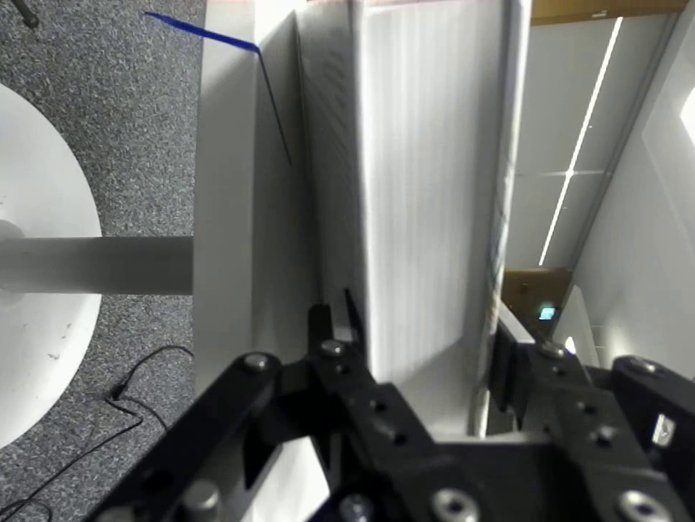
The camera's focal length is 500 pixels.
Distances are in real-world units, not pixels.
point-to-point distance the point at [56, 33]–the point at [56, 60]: 6.4 cm
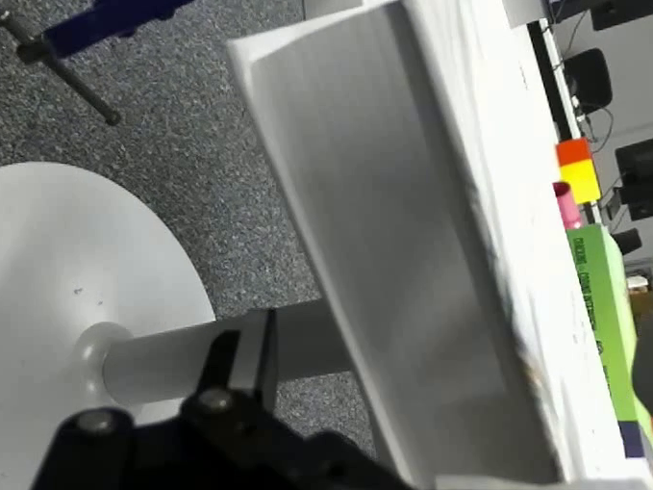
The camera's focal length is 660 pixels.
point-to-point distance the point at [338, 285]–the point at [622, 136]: 569.1 cm
